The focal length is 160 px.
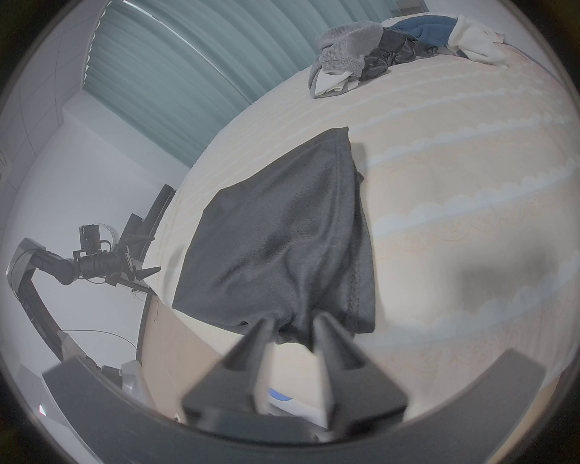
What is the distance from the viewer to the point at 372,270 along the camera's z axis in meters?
0.103

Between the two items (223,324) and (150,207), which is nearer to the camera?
(223,324)

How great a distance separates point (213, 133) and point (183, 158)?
2.666ft

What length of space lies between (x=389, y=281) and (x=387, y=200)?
0.066m

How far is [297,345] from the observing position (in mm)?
106

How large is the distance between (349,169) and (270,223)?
3.90 inches

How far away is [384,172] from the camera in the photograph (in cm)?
12.7

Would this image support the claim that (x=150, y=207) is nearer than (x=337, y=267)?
No

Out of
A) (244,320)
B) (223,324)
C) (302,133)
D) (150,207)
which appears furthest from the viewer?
(150,207)

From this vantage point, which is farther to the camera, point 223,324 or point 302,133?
point 302,133

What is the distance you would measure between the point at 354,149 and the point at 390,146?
42 millimetres

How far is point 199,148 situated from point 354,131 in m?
2.415

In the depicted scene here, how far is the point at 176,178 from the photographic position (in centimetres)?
207.0

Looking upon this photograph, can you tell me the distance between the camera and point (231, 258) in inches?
7.48

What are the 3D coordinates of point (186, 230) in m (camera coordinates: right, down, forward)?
(-0.297, -0.004, 0.402)

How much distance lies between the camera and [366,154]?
0.149 m

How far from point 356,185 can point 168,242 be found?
0.640 m

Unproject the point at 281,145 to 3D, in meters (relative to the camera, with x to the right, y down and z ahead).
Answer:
(-0.016, -0.167, 0.277)

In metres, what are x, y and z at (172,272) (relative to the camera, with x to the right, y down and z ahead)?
(-0.308, 0.104, 0.346)

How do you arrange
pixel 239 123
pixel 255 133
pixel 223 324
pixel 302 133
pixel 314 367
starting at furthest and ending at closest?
pixel 239 123 → pixel 255 133 → pixel 302 133 → pixel 223 324 → pixel 314 367

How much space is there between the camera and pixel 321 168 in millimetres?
159

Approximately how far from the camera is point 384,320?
0.081m

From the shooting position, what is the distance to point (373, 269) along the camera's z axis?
0.337ft
